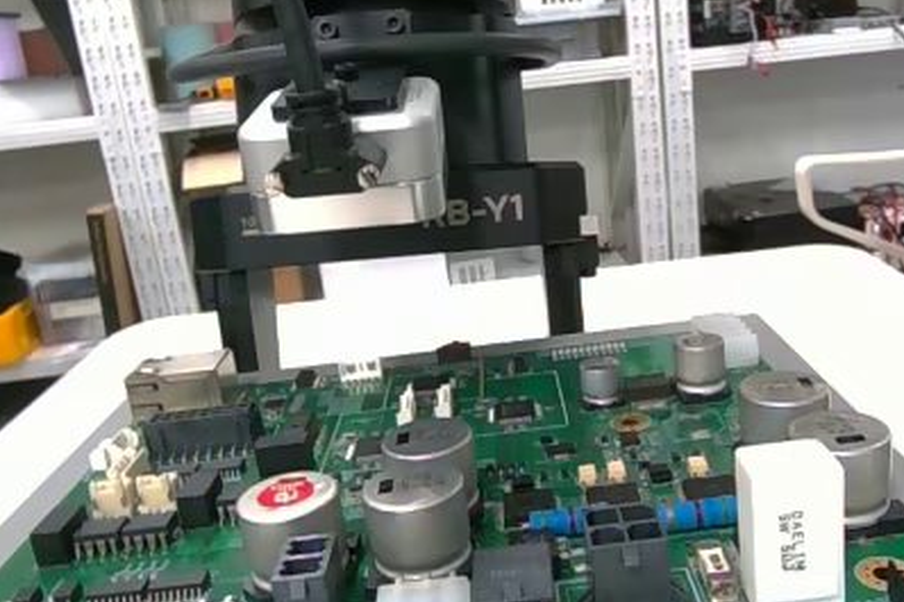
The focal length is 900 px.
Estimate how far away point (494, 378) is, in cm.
26.3
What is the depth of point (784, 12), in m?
2.636
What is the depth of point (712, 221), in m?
2.798
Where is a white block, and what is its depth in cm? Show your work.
Position in the image: (789, 509)
Endpoints: (738, 533), (843, 529)
Size in the image = sqrt((843 - 738)**2 + (533 - 529)**2) = 105 px
Physical size ~ 1.7 cm
Depth = focal length * physical size / size in the image = 900 * 1.7 / 105 = 14.6 cm
